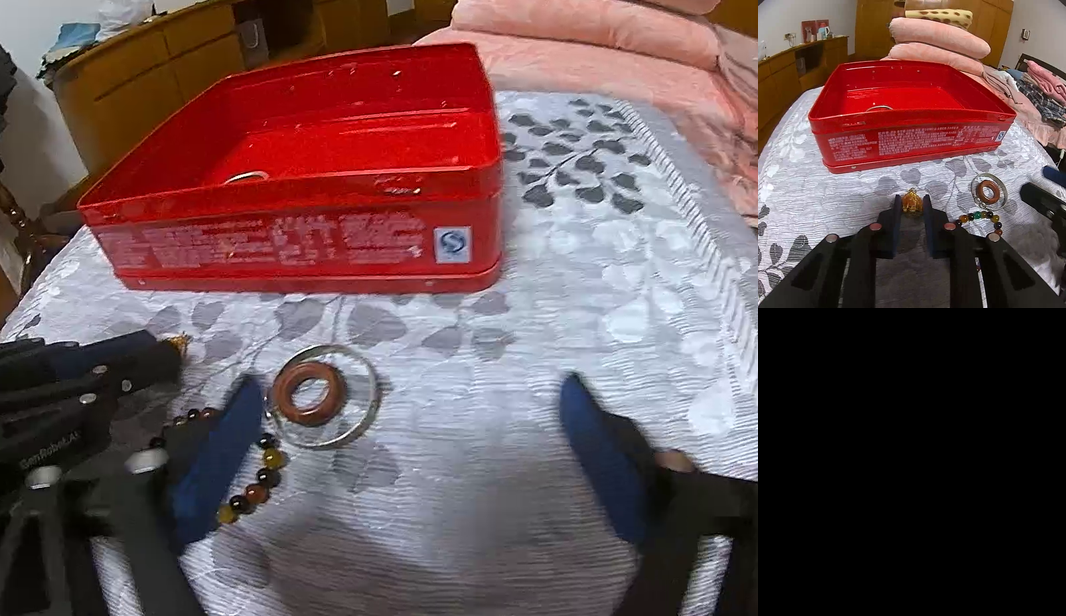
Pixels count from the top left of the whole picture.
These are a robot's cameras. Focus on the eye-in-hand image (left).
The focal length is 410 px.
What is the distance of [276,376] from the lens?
17.5 centimetres

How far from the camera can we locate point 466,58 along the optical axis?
0.293m

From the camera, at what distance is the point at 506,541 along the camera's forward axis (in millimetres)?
116

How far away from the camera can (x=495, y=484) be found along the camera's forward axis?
131 mm

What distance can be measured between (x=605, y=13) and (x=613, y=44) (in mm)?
72

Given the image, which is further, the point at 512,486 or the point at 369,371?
the point at 369,371

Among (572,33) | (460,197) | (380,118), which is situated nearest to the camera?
(460,197)

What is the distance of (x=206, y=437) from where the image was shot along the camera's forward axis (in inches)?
3.36

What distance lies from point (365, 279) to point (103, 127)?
1557 mm

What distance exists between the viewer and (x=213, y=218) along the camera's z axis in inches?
7.12

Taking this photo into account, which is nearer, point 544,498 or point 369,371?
point 544,498

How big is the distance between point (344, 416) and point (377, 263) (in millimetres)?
71

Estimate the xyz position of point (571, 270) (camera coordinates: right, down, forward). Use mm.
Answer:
(97, -18, 190)

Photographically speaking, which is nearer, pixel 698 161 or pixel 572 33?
pixel 698 161

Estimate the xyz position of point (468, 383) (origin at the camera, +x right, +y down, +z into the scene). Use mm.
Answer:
(35, 31, 160)

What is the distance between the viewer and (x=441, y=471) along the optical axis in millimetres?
138

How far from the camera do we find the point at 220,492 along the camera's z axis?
0.086 meters

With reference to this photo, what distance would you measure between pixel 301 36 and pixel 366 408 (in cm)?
241.8

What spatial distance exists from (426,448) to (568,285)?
10.5 centimetres

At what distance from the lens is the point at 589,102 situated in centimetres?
32.7

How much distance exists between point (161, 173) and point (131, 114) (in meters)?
1.396

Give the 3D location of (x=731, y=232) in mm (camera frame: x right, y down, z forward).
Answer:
(222, -42, 183)

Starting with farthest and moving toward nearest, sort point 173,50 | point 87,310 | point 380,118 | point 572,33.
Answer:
point 173,50 > point 572,33 > point 380,118 > point 87,310
